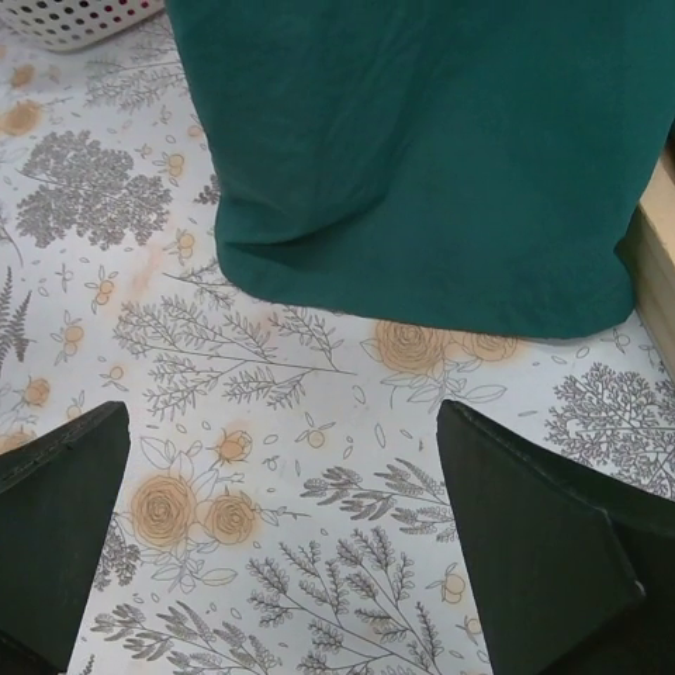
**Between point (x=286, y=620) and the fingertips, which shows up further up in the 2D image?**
The fingertips are further up in the 2D image.

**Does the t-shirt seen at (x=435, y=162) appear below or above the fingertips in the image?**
In the image, the t-shirt seen at (x=435, y=162) is above the fingertips.

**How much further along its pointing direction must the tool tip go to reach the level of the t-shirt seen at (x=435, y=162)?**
Around 18.0 centimeters to go.

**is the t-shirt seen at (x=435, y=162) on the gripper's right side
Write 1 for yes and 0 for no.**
1

